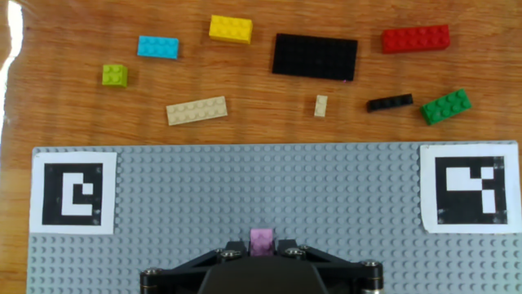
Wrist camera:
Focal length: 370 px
> Please work out how wide the small lime-green brick seen at [115, 72] is. (in centimetres)
1.9 cm
